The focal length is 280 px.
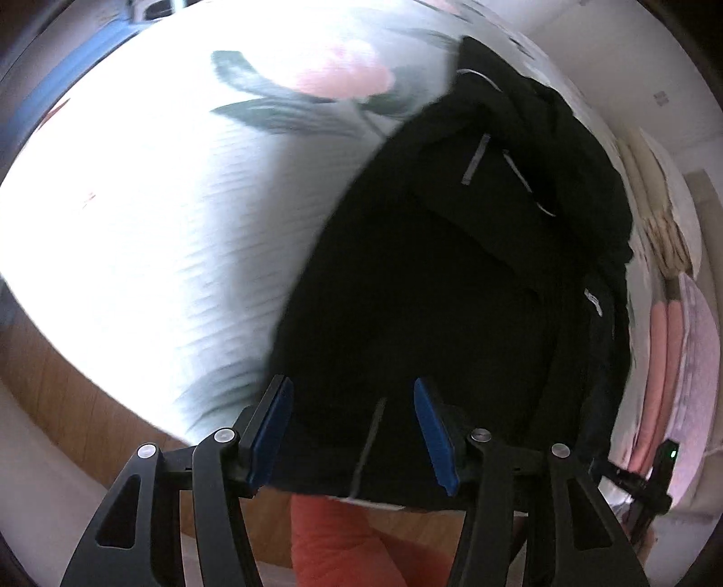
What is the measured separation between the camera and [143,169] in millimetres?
152

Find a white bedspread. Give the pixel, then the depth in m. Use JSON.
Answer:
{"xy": [149, 216], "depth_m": 0.151}

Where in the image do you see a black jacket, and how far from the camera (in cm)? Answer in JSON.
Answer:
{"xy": [452, 280], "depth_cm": 21.6}

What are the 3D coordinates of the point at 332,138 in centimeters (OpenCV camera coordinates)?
(-2.0, -14.2, 20.3)

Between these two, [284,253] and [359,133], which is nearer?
[284,253]

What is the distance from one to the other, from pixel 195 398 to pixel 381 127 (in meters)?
0.269

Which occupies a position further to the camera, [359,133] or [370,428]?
[359,133]

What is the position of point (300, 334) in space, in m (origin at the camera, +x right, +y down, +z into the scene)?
(-0.035, 0.017, 0.172)

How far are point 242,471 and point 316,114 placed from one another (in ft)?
0.836

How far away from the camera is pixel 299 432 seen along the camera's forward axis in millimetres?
162

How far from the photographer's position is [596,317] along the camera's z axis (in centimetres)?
27.0

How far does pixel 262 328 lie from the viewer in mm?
167

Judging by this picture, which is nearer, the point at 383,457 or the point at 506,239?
the point at 383,457

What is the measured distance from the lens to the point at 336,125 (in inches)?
8.10

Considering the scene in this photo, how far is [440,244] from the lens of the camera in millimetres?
217

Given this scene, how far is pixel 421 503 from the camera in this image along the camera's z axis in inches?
6.90

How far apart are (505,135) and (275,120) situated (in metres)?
0.257

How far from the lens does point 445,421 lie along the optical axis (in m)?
0.084

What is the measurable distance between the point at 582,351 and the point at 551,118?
28.5 centimetres
